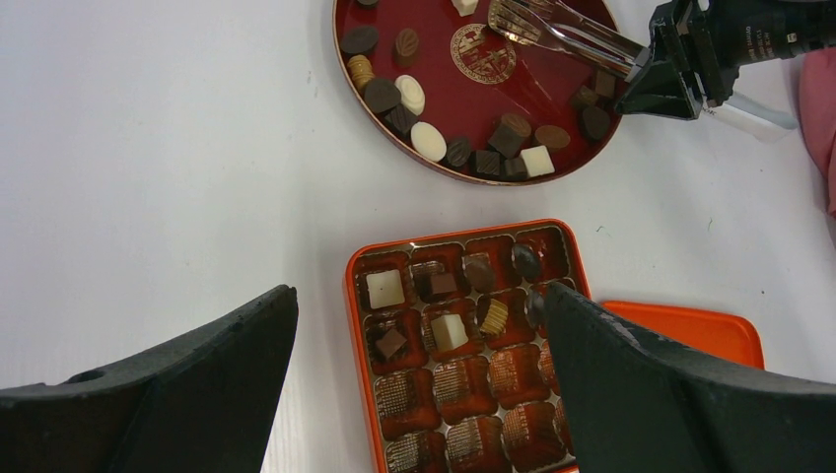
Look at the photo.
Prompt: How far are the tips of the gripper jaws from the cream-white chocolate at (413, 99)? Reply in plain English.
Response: Measured at the fingertips, my distance to the cream-white chocolate at (413, 99) is 27.6 cm.

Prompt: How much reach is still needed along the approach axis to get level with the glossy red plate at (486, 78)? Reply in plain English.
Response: Counting only the direction the gripper points, the glossy red plate at (486, 78) is ahead of the jaw tips by 31.0 cm.

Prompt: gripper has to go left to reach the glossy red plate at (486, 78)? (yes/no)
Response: No

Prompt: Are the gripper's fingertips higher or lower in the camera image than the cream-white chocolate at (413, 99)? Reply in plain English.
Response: The gripper's fingertips are lower in the camera image.

